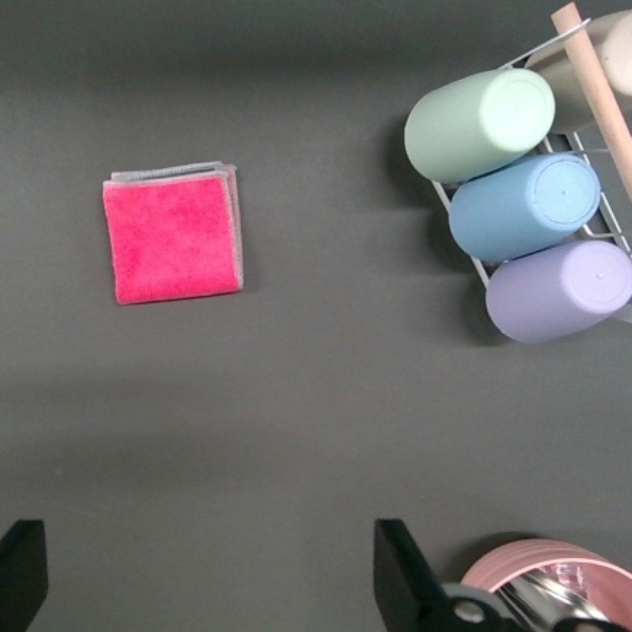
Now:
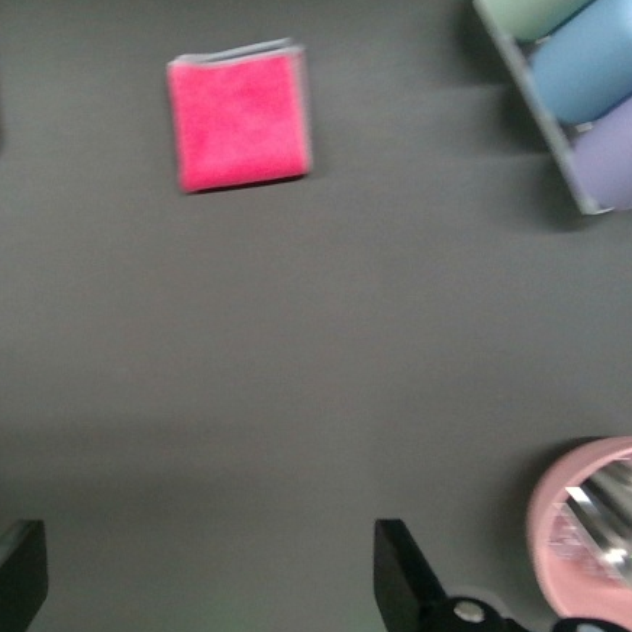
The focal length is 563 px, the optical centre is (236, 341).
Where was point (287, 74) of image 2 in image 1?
[219, 196]
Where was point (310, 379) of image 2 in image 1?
[245, 481]
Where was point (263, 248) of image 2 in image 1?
[197, 358]
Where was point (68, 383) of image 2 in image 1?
[4, 485]
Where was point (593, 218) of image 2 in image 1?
[510, 339]
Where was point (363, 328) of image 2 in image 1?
[295, 434]
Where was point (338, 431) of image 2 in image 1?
[272, 529]
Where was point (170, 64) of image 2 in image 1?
[102, 183]
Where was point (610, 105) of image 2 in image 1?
[520, 255]
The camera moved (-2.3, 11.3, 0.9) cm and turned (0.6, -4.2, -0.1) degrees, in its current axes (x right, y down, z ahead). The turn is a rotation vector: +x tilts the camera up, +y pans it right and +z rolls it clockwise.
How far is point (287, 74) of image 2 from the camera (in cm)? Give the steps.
In image 1: (219, 196)
Lens distortion: small
Without the rotation = (219, 196) rotated by (-0.6, 4.2, 0.1) degrees = (261, 202)
Disparity in y = 202 - 74 = 128 px
Pixels from centre = 202 - 341 = -139 px
Depth = (focal length * move down - pixels from centre * move ahead) / disparity = (563 * 11.3 - (-139) * 0.9) / 128 = (6361.9 - (-125.1)) / 128 = 6487 / 128 = 50.7 cm
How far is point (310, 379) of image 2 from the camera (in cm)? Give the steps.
In image 1: (245, 481)
Lens distortion: small
Without the rotation = (245, 481) rotated by (-0.6, 4.2, 0.1) degrees = (286, 488)
Disparity in y = 488 - 379 = 109 px
Pixels from centre = 488 - 341 = 147 px
Depth = (focal length * move down - pixels from centre * move ahead) / disparity = (563 * 11.3 - 147 * 0.9) / 109 = (6361.9 - 132.3) / 109 = 6229.6 / 109 = 57.2 cm
